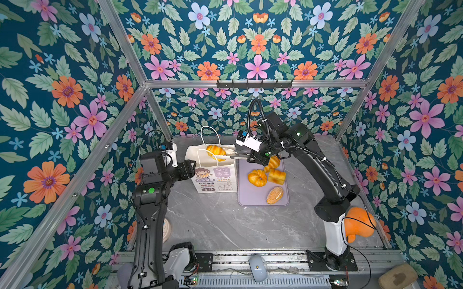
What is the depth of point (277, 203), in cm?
91.3
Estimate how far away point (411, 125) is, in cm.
72.5
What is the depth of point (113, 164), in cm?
76.9
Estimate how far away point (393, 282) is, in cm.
68.3
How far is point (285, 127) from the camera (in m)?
0.550
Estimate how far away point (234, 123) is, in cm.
119.5
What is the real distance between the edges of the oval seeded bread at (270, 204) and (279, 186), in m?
0.102
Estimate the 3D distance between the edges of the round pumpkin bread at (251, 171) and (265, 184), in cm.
10.7
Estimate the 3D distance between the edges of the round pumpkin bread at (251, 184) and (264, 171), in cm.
11.1
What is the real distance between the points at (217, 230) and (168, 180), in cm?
41.5
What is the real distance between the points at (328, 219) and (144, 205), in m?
0.521
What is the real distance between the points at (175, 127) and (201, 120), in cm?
19.8
